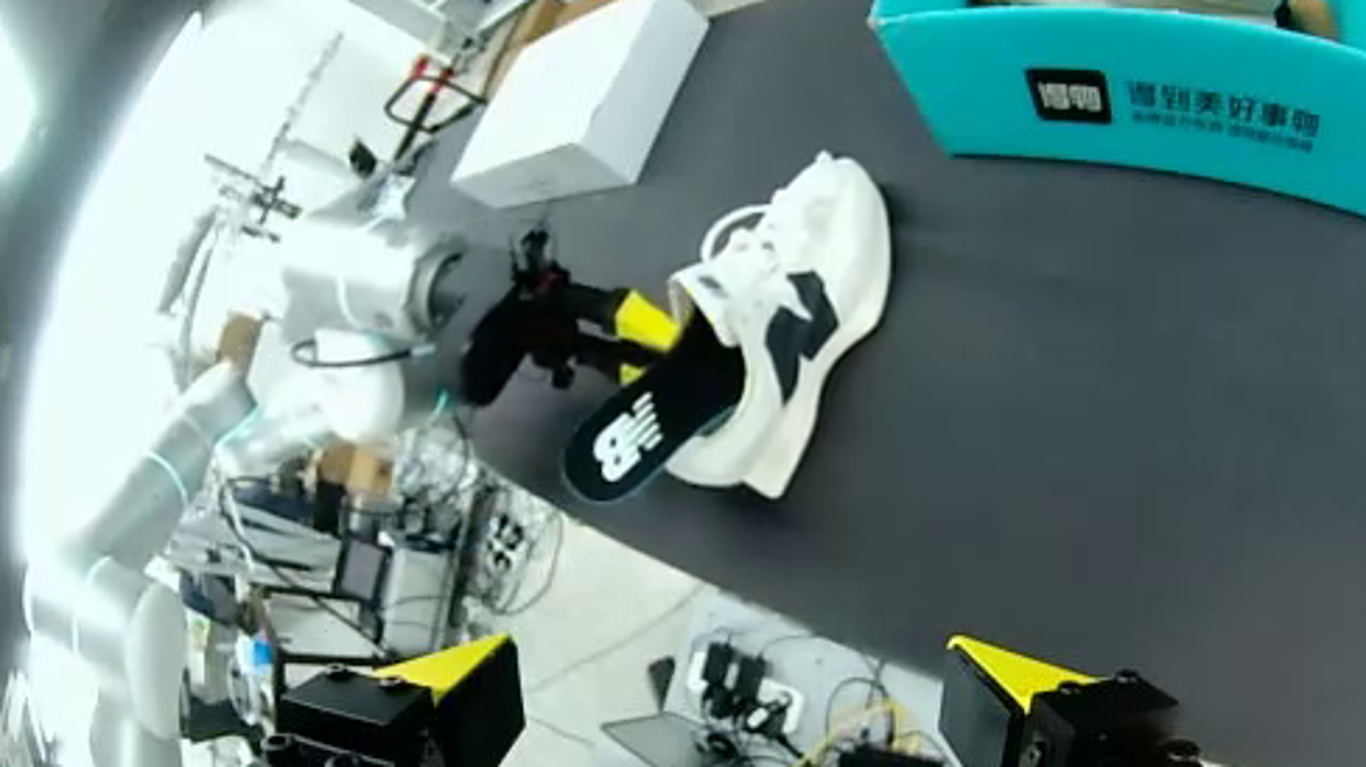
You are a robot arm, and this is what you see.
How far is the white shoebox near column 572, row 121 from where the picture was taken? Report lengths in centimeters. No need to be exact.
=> Approx. 63 centimeters.
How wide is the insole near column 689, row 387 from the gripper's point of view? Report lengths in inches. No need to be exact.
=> Approx. 2 inches.
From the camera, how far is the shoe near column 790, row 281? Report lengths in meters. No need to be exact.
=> Approx. 0.42 meters.
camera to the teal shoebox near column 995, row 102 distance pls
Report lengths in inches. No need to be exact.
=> Approx. 14 inches.
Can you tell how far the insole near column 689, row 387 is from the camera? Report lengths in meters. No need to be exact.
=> Approx. 0.39 meters.
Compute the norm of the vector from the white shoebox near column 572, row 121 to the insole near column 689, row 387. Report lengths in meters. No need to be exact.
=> Approx. 0.46 meters.
